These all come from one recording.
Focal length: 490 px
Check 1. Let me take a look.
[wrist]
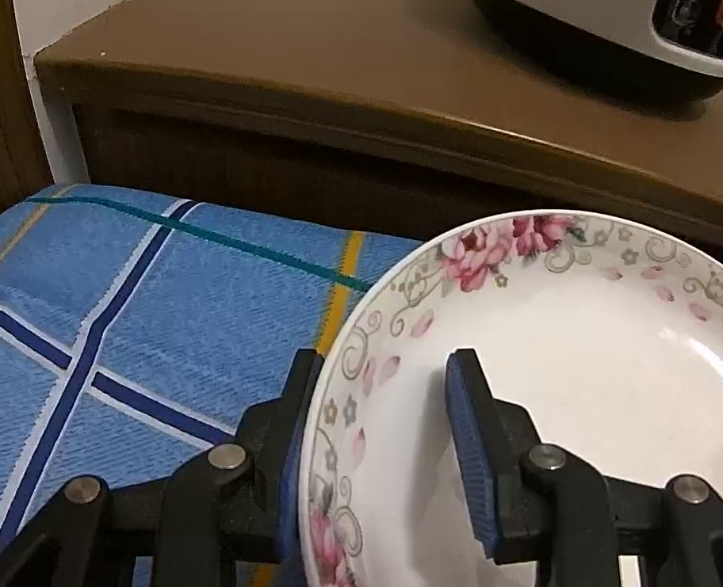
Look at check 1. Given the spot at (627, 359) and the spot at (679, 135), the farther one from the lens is the spot at (679, 135).
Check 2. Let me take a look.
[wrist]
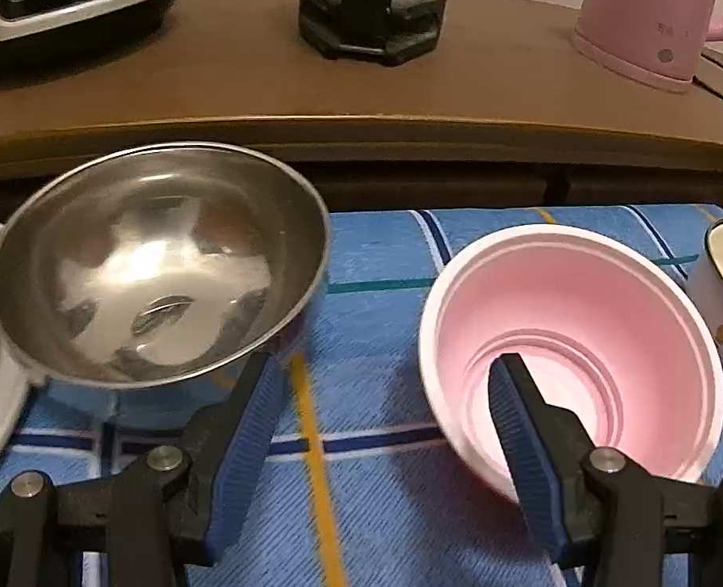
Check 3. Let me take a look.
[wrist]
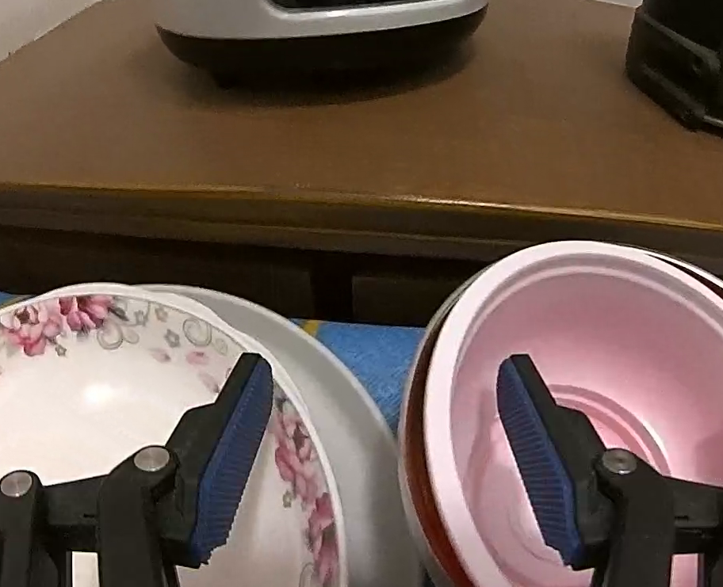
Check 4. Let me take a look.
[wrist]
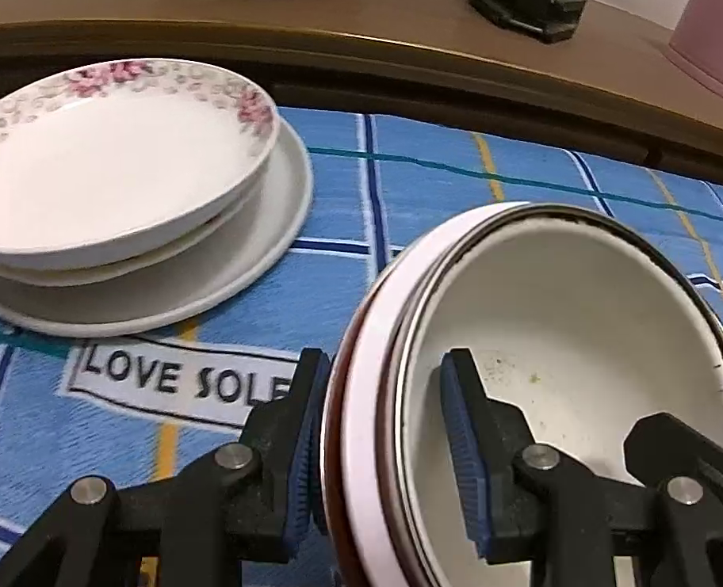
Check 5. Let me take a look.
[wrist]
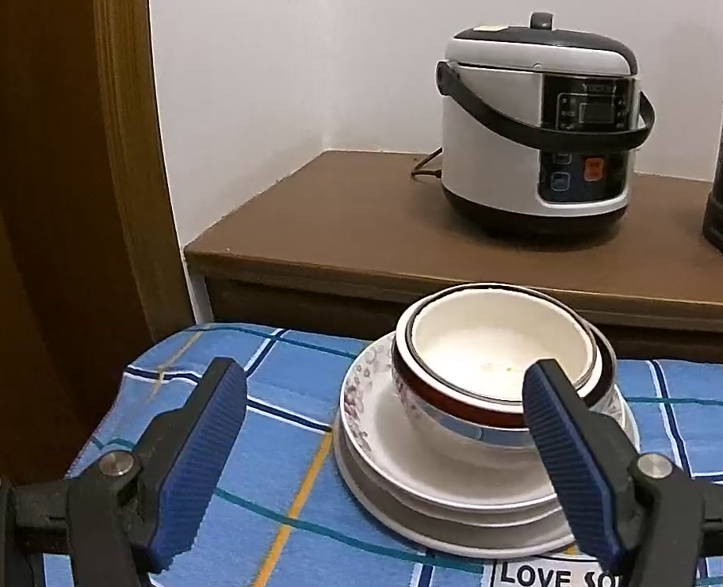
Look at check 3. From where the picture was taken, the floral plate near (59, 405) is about 15 centimetres away.
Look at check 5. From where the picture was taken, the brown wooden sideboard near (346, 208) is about 56 centimetres away.
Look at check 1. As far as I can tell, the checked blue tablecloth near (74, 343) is 15 centimetres from the camera.
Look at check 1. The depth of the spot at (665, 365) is 15 centimetres.
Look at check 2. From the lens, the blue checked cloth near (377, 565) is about 15 centimetres away.
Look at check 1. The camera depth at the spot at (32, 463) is 12 centimetres.
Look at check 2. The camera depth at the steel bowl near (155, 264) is 19 centimetres.
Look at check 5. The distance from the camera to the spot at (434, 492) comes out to 25 centimetres.
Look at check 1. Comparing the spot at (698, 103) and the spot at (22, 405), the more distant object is the spot at (698, 103).
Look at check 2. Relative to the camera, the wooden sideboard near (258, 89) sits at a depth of 27 centimetres.
